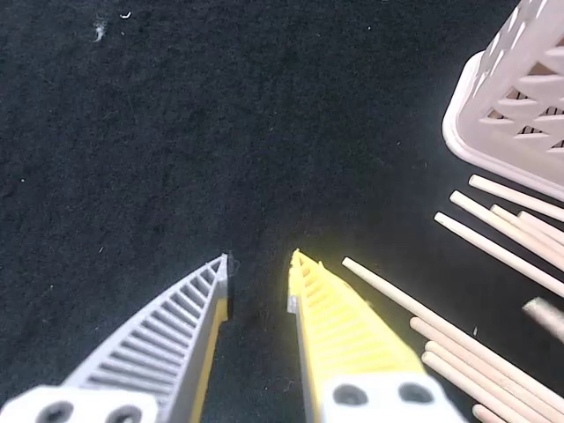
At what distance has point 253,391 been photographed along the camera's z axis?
0.173 m

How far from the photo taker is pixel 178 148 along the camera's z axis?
209 millimetres

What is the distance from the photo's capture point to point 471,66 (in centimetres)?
21.2

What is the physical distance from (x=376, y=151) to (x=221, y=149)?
0.264 ft

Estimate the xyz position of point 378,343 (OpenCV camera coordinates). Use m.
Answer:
(0.025, 0.032, 0.093)

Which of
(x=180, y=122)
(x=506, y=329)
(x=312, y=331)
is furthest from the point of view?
(x=180, y=122)

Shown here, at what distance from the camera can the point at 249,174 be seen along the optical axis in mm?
204

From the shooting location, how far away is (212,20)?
23.4cm

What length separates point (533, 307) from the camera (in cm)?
18.2

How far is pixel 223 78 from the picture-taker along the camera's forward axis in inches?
8.71

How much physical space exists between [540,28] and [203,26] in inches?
6.68

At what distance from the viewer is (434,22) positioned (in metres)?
0.234

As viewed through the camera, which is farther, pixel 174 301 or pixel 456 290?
pixel 456 290

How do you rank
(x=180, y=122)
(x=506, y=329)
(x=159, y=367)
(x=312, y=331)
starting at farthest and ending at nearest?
(x=180, y=122) > (x=506, y=329) > (x=312, y=331) > (x=159, y=367)

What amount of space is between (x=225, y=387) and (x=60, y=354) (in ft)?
0.244

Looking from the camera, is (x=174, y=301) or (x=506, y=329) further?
(x=506, y=329)

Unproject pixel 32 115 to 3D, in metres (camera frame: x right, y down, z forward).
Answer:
(-0.128, -0.049, 0.215)

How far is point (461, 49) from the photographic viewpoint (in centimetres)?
22.8

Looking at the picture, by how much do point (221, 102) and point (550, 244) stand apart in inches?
6.88

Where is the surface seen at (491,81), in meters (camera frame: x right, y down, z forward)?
(0.086, -0.049, 0.158)

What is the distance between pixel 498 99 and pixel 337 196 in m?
0.080

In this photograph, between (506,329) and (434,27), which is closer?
(506,329)
